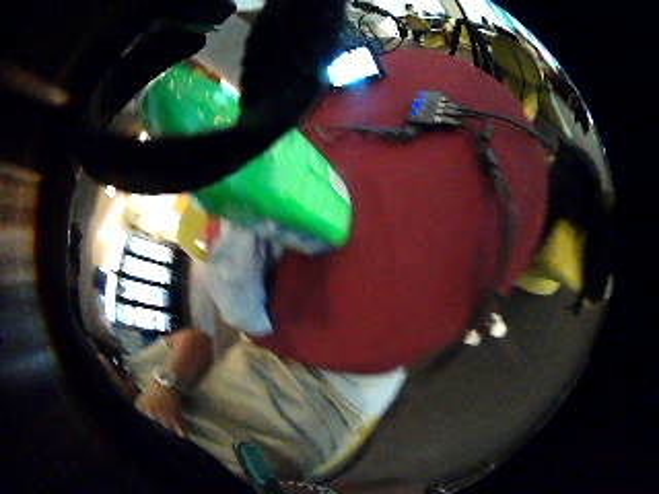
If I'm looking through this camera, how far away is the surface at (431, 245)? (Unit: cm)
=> ~12.7 centimetres
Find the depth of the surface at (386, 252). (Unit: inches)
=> ~5.8 inches
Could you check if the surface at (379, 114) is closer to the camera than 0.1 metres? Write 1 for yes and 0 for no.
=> 0
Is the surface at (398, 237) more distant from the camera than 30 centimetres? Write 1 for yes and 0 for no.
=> 0
